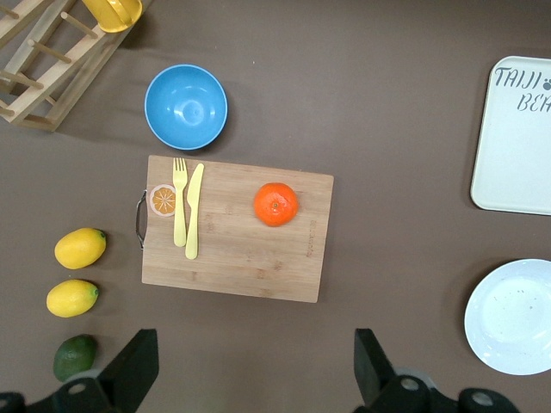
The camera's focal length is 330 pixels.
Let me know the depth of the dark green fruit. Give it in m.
roughly 0.596 m
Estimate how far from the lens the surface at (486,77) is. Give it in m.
roughly 0.584 m
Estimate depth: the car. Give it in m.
not in view
